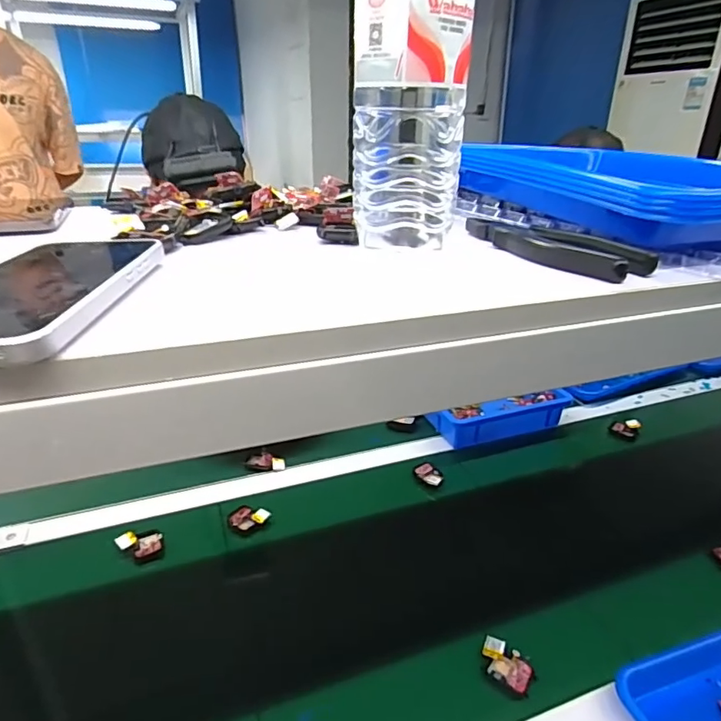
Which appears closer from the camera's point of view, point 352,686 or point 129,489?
point 352,686

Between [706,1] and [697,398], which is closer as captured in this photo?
[697,398]

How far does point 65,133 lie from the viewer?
1.41 meters

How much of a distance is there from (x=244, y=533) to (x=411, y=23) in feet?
2.00

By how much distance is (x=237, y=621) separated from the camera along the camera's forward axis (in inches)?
40.53

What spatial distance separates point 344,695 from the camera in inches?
19.90

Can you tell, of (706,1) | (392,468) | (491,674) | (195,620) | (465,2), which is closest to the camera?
(465,2)

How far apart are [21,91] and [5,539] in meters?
1.17

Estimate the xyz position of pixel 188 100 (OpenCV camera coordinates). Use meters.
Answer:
(-0.283, -0.429, 0.844)

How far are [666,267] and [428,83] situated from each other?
0.656ft

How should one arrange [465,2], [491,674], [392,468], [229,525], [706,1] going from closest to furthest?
[465,2]
[491,674]
[229,525]
[392,468]
[706,1]

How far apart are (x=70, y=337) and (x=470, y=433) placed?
71.3cm

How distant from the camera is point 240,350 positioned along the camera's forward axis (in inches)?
9.15

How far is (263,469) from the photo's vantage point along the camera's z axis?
0.79 metres

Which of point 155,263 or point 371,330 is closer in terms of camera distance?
point 371,330

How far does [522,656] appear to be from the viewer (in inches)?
20.46

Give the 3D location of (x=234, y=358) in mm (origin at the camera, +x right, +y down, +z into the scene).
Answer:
(-57, -1, 232)

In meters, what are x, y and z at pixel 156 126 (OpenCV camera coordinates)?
(-0.338, -0.387, 0.847)

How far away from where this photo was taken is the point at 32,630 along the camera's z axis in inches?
29.38

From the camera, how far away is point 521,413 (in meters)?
0.87

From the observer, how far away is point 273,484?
0.76m

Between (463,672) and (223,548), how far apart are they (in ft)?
1.07

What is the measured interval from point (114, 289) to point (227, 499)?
54.3cm
